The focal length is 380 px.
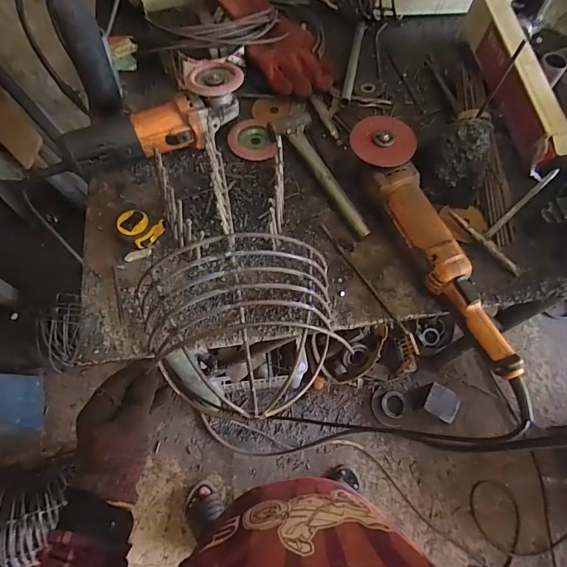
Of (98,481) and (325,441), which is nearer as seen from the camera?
(98,481)

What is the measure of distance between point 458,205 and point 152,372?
0.48 m

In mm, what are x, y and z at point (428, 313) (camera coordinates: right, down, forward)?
(197, 41, 522)

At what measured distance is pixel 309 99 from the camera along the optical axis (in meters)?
0.66

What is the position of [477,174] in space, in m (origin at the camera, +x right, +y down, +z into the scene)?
(0.276, -0.155, 0.545)

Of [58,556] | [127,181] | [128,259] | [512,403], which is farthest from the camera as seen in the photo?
[512,403]

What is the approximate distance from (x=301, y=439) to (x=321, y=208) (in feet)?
3.01

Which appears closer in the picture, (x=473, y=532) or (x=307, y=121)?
(x=307, y=121)

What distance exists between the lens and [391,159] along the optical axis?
529 mm

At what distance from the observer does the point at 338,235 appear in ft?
1.87

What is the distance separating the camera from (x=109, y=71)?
580 mm

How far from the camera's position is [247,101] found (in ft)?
2.25

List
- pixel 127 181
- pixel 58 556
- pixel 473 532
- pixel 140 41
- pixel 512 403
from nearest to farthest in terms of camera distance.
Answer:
pixel 58 556 → pixel 127 181 → pixel 140 41 → pixel 473 532 → pixel 512 403

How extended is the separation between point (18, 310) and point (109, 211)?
1.10m

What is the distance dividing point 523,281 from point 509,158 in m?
0.24

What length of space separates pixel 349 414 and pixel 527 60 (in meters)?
1.07

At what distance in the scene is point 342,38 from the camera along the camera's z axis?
71.6cm

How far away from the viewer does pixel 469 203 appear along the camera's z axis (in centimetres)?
57.1

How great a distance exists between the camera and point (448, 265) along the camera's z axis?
47.9cm

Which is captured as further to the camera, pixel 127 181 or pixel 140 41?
pixel 140 41

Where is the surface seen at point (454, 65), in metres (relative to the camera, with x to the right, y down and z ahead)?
(0.316, -0.404, 0.710)

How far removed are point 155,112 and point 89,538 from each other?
20.87 inches

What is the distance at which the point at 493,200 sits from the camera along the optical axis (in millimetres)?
593
